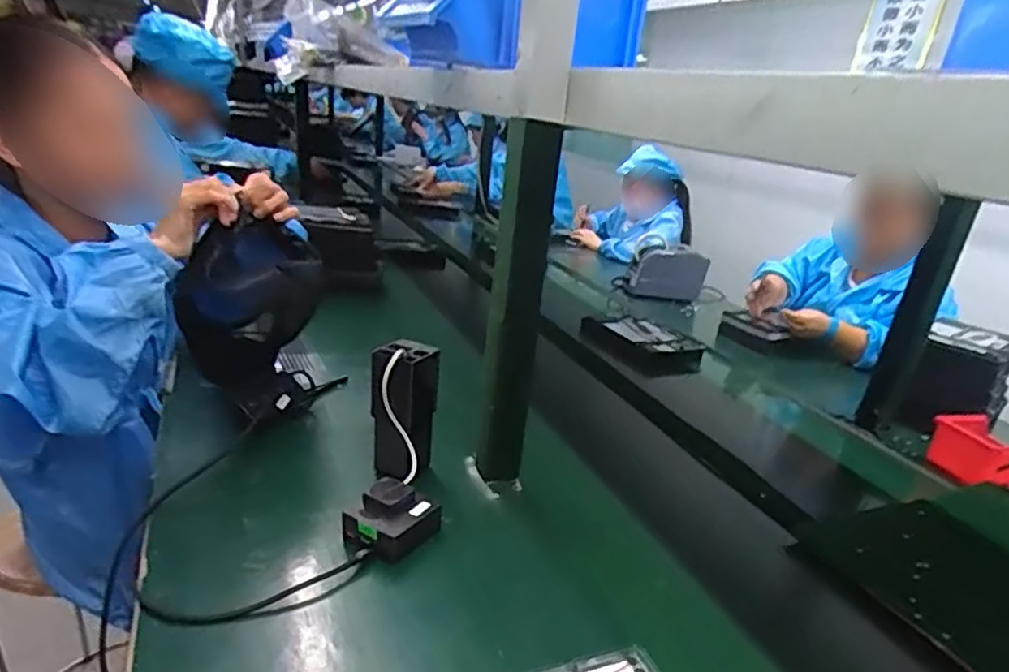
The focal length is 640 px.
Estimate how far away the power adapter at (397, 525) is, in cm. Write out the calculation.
Edge pixels: (341, 520), (441, 520)
Physical span: about 10.2 cm
Apparent span = 441 - 341 = 100 px
Depth = focal length * physical span / apparent span = 640 * 10.2 / 100 = 65.3 cm
